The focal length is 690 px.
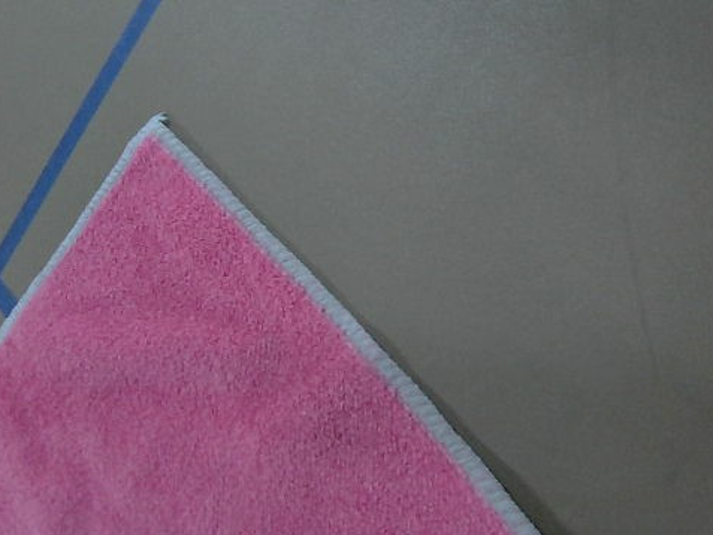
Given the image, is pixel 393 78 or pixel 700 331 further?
pixel 393 78

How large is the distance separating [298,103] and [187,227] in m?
0.063

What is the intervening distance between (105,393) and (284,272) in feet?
0.299

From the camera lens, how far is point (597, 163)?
0.664 feet

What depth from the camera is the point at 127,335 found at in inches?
10.58

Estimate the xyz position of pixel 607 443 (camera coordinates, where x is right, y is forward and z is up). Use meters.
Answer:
(0.071, 0.193, -0.049)

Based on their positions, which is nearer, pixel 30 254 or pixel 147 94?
pixel 147 94

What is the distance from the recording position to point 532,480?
0.201 meters

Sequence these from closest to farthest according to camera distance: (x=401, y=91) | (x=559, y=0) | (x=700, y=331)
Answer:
(x=700, y=331) < (x=559, y=0) < (x=401, y=91)

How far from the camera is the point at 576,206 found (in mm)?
204

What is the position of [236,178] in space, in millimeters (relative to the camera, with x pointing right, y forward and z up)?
(-45, 262, 34)

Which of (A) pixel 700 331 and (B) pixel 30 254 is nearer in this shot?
(A) pixel 700 331

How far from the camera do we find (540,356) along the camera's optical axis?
20.4 cm

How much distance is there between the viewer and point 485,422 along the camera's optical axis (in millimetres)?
209

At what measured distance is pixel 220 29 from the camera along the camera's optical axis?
10.83 inches

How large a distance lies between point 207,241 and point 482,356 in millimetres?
112

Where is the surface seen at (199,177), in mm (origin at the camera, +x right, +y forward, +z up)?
(-60, 267, 35)

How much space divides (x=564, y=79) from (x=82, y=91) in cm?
21.0

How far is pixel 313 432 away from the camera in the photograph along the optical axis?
0.227 metres

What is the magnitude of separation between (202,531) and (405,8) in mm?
196

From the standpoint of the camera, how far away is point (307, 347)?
235 millimetres

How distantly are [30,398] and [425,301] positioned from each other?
0.179 m

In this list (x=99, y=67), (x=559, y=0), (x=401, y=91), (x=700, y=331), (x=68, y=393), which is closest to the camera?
(x=700, y=331)
